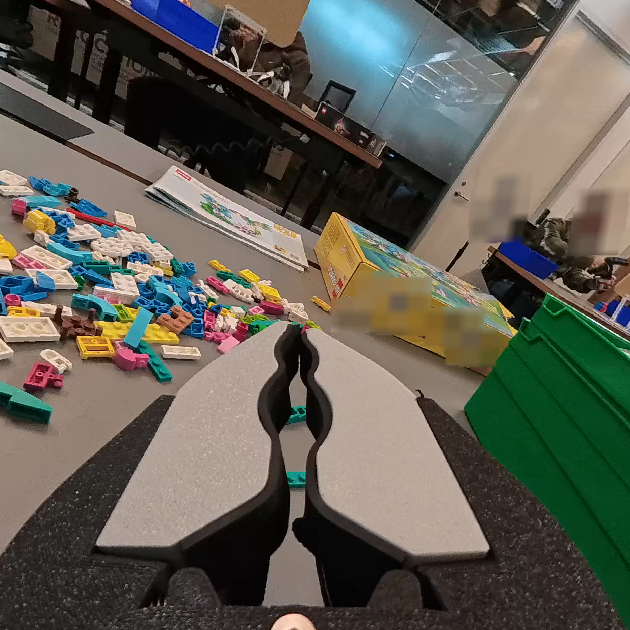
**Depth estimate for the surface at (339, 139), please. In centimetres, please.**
approx. 164.1cm

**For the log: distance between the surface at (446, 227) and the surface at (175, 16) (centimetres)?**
approx. 321.3cm

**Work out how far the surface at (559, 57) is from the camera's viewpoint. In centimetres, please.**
approx. 370.5cm

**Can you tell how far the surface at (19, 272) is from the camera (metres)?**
approx. 0.238m

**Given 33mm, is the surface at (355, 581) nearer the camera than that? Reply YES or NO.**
NO

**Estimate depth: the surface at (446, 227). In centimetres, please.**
approx. 426.1cm

